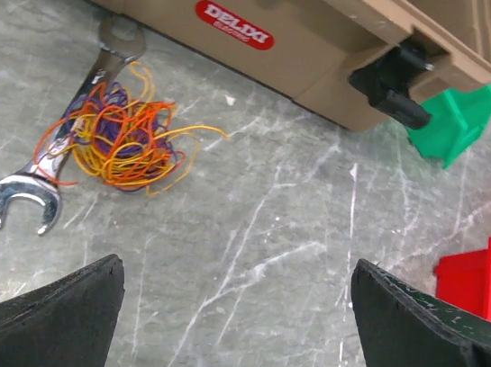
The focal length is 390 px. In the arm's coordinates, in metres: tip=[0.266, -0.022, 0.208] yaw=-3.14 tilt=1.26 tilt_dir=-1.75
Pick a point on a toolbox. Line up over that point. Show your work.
Toolbox: at (322, 55)
Spot straight below the gripper: (123, 306)
Gap right in the picture: about 0.136 m
Gap up in the picture: about 0.236 m
Picture right, in the arm's axes = (cos(yaw), sin(yaw)) = (cos(-3.14), sin(-3.14)) = (-1.000, -0.002)
Picture up, in the arm's axes = (-sin(yaw), cos(yaw)) = (0.002, -1.000)
Move = gap right * picture right + gap up * picture up = 0.136 * (-1.000, -0.002) + 0.236 * (0.002, -1.000) = (-0.136, -0.236) m
New position = tip + move = (0.266, -0.022) + (-0.136, -0.236) = (0.130, -0.258) m
Length of the move = sqrt((-0.136)^2 + (-0.236)^2) = 0.272 m
Lined up before the move (within 0.02 m)? 0.272 >= 0.02, so no
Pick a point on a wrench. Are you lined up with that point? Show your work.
Wrench: at (26, 192)
Spot straight below the gripper: (123, 306)
Gap right in the picture: about -0.083 m
Gap up in the picture: about 0.079 m
Picture right, in the arm's axes = (cos(yaw), sin(yaw)) = (cos(-3.14), sin(-3.14)) = (-1.000, -0.002)
Picture up, in the arm's axes = (-sin(yaw), cos(yaw)) = (0.002, -1.000)
Move = gap right * picture right + gap up * picture up = -0.083 * (-1.000, -0.002) + 0.079 * (0.002, -1.000) = (0.083, -0.079) m
New position = tip + move = (0.266, -0.022) + (0.083, -0.079) = (0.349, -0.101) m
Length of the move = sqrt(0.083^2 + (-0.079)^2) = 0.115 m
Lined up (within 0.02 m)? 0.115 >= 0.02, so no
